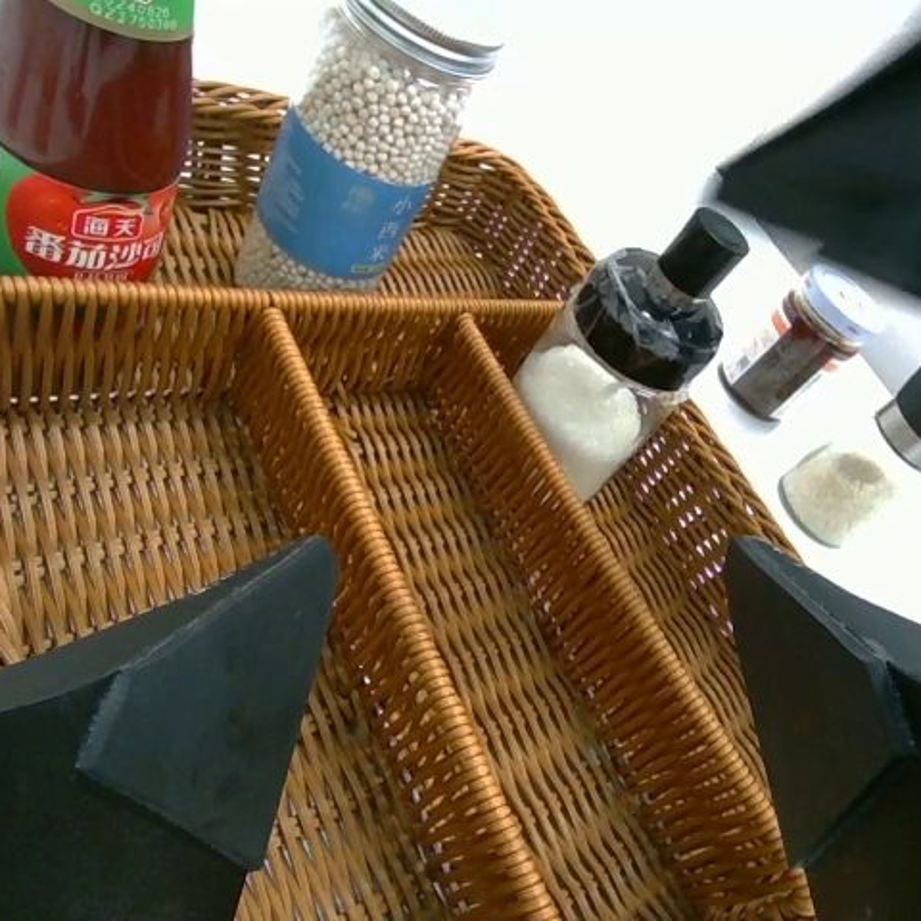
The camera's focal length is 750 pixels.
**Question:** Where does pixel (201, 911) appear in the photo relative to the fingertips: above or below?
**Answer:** below

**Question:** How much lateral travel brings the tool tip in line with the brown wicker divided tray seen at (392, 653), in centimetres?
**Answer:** left by 4

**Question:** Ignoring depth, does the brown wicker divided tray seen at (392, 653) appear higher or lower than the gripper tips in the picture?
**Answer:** lower

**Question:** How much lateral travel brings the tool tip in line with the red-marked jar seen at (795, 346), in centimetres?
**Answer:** right by 16

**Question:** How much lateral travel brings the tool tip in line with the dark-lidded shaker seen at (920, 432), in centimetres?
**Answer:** right by 21

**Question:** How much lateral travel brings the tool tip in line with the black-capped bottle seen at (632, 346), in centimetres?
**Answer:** right by 3

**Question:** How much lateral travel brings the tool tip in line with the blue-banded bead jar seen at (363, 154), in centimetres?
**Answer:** left by 6

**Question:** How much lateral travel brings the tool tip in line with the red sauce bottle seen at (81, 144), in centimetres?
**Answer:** left by 12

